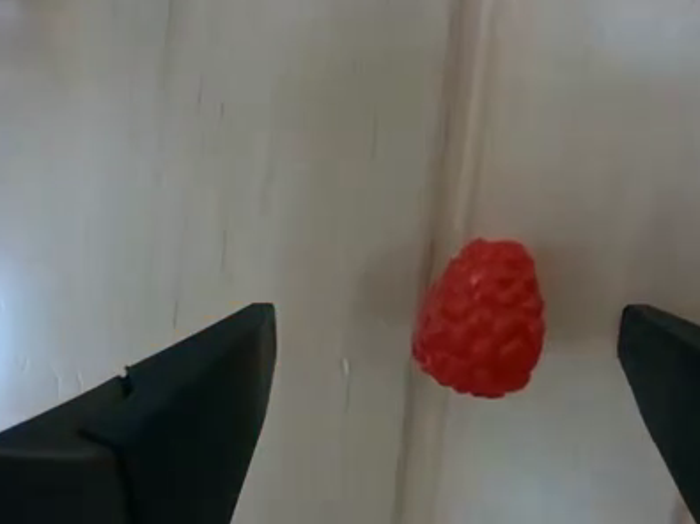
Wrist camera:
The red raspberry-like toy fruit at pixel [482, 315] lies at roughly 10 cm from the camera.
